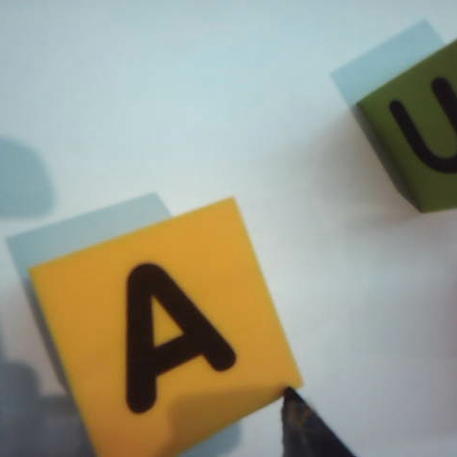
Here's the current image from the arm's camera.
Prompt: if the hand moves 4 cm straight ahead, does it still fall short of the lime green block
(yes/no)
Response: Yes.

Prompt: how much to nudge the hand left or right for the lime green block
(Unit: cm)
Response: 8.7 to the right

